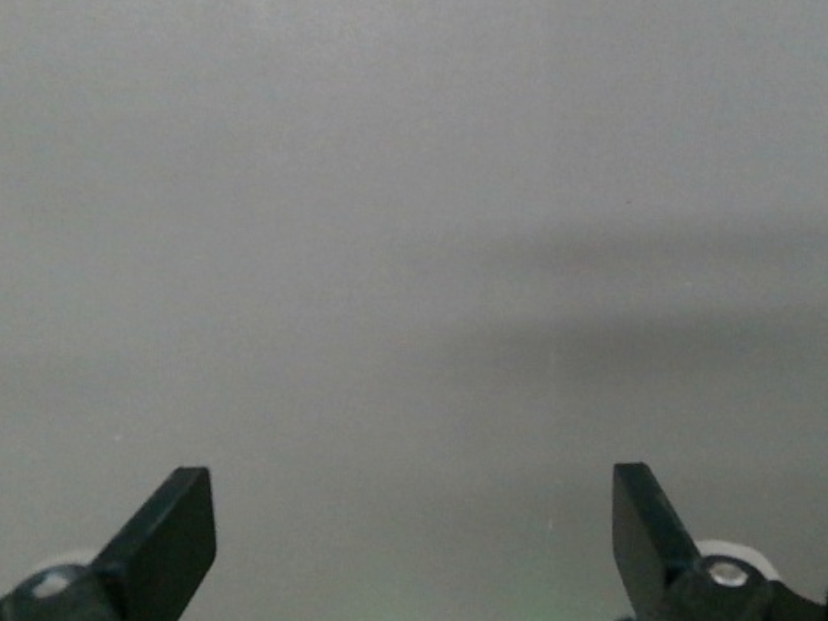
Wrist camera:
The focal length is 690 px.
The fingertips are 391 millimetres off the work surface.
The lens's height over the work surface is 534 millimetres.
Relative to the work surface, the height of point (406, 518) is 0 millimetres.
